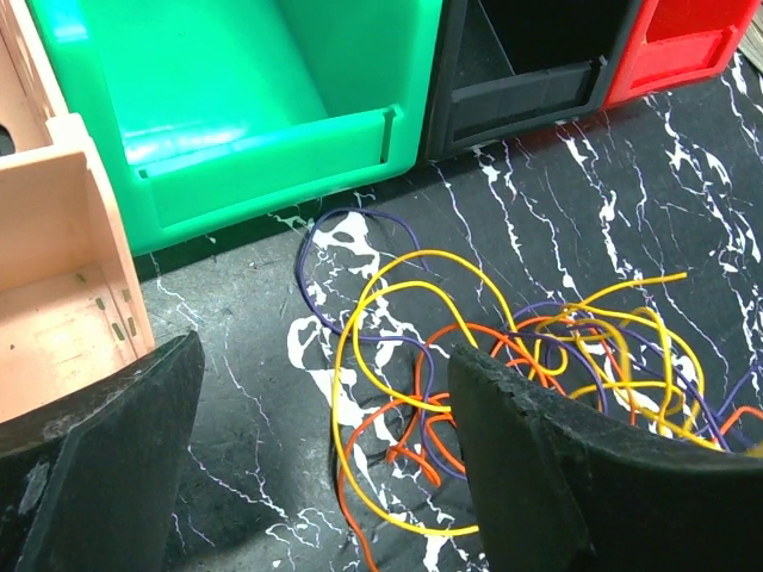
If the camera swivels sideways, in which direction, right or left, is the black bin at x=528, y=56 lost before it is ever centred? left
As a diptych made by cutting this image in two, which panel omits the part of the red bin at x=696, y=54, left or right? left
